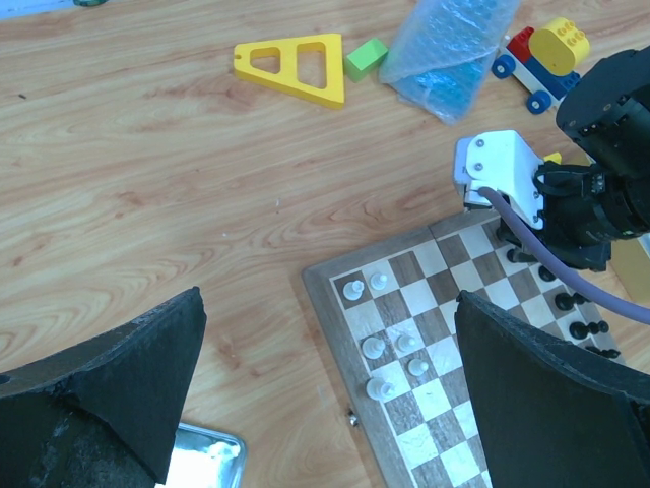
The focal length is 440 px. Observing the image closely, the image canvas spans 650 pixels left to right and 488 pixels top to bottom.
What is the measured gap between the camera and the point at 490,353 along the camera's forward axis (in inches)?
4.58

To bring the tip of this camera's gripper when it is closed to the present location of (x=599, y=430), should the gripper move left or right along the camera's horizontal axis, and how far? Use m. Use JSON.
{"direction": "right", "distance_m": 0.043}

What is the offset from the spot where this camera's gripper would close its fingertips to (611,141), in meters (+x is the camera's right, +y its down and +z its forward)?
(0.167, -0.079, 0.104)

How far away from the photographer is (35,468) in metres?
0.065

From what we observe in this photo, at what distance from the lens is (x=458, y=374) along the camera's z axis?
0.418 meters

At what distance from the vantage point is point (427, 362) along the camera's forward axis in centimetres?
41.6

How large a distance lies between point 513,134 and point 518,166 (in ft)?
0.077

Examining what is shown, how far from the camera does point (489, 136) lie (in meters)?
0.324

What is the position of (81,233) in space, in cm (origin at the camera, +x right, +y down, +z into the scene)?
(-23.3, -1.0, 42.3)

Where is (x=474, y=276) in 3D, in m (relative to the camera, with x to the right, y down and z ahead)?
(0.155, 0.033, 0.451)

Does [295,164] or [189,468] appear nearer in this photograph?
[189,468]

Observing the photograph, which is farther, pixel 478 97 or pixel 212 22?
pixel 478 97

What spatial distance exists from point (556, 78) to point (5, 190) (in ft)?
2.011

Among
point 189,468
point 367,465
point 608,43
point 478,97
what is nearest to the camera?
point 189,468

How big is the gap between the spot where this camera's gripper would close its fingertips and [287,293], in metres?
0.294

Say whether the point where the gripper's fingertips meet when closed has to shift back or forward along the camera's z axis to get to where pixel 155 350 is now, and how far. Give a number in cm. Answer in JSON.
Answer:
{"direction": "back", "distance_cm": 4.1}

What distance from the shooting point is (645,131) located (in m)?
0.243

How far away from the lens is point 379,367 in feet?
1.338

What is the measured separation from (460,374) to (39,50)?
549 millimetres

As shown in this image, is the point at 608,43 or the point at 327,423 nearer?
the point at 327,423

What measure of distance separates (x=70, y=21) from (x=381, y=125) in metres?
0.363

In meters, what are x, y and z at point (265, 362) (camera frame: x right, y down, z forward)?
(-0.056, 0.112, 0.416)

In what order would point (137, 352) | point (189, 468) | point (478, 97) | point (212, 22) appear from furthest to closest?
point (478, 97) → point (212, 22) → point (189, 468) → point (137, 352)

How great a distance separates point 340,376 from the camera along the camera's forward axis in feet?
1.386

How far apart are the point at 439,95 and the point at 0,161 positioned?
46.3cm

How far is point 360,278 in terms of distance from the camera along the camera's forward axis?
16.93 inches

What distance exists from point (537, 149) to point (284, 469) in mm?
468
